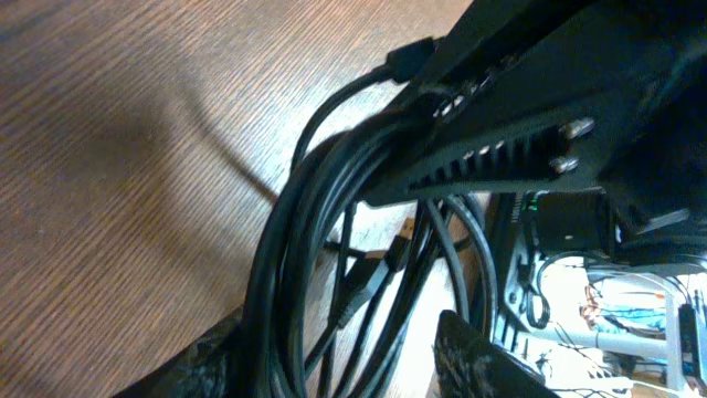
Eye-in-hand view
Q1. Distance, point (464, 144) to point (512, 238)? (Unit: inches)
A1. 10.1

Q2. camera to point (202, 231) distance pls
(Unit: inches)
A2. 6.5

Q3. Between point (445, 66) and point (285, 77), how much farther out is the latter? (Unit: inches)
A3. 4.2

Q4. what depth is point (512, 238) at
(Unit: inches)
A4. 12.7

